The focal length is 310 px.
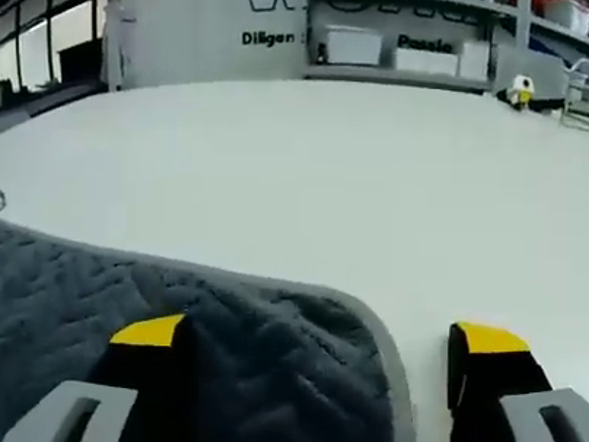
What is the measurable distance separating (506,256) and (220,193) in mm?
207

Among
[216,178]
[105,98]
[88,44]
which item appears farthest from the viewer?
[88,44]

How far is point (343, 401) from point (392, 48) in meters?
2.596

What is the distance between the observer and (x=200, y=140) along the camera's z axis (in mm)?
349

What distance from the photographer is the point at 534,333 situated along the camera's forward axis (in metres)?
0.105

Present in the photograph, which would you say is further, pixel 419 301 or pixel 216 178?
pixel 216 178

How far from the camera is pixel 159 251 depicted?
0.560 feet

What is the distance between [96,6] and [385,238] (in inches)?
170.00

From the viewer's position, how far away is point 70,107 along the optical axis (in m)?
0.756

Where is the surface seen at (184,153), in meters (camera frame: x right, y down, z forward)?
(-0.120, -0.070, 0.313)

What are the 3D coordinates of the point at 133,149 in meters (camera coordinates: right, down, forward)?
(-0.200, -0.082, 0.336)

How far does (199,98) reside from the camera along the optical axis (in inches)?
24.09

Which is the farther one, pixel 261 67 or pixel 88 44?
pixel 88 44

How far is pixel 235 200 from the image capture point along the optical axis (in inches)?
8.86

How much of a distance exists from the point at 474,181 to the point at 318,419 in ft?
0.824

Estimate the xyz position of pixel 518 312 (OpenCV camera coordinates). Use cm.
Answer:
(10.9, 5.0, 11.9)

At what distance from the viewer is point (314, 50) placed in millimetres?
2182

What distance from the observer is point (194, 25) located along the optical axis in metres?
2.141

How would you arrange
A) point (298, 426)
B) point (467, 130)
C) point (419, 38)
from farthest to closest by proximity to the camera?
1. point (419, 38)
2. point (467, 130)
3. point (298, 426)

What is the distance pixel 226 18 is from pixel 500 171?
8.517ft

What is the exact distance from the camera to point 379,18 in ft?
6.518

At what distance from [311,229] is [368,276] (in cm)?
5.1

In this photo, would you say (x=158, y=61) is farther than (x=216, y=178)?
Yes
